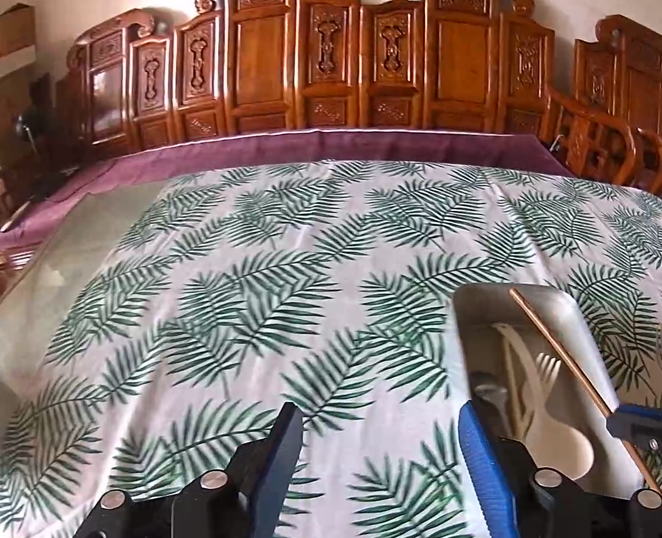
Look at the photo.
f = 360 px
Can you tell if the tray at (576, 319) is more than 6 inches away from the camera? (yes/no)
yes
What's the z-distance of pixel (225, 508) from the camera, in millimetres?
70 millimetres
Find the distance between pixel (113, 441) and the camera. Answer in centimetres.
25.2 centimetres
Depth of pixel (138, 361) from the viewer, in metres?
0.324 metres
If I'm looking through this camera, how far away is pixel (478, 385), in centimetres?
26.8 centimetres
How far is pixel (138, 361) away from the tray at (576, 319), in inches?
16.6 inches
